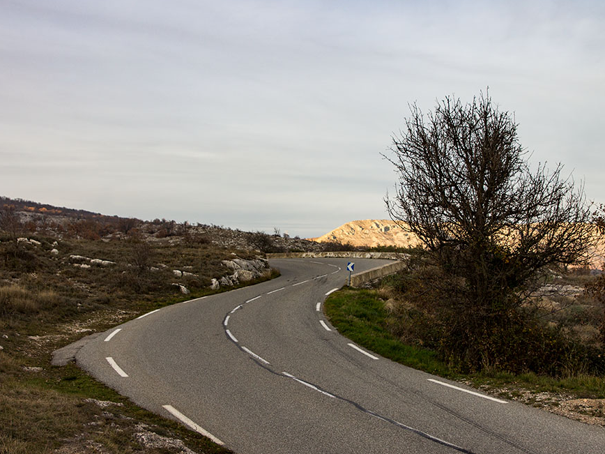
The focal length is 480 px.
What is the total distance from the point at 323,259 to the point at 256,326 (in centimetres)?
3546

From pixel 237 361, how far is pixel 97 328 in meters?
7.35

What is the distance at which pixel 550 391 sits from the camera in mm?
9862

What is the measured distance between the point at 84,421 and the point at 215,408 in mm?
2280

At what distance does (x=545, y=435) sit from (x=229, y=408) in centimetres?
522

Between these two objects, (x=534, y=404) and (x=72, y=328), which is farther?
(x=72, y=328)

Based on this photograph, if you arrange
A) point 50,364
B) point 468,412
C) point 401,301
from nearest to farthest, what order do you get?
1. point 468,412
2. point 50,364
3. point 401,301

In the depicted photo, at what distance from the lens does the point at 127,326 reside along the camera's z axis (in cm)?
1704

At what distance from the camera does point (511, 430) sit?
7.58 metres

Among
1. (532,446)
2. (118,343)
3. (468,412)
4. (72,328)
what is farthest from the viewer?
(72,328)

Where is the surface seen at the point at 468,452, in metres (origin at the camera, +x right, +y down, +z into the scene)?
(2.33, 3.15, 6.77)

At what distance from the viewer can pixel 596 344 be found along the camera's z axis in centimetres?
1446

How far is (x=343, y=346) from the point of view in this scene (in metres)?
14.2

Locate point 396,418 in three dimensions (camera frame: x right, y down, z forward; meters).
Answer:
(1.60, 3.24, 8.20)

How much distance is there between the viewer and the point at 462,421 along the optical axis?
803 cm

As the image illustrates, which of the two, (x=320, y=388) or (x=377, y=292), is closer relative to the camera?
(x=320, y=388)

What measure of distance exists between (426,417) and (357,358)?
15.4 feet

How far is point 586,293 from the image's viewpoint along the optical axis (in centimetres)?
1431

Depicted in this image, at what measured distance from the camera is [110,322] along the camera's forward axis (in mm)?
18182

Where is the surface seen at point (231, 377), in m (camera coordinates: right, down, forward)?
(-1.56, 3.33, 10.75)

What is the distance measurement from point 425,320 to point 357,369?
4.69 metres

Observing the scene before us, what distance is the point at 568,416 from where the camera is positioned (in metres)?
8.34

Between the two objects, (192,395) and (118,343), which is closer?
(192,395)
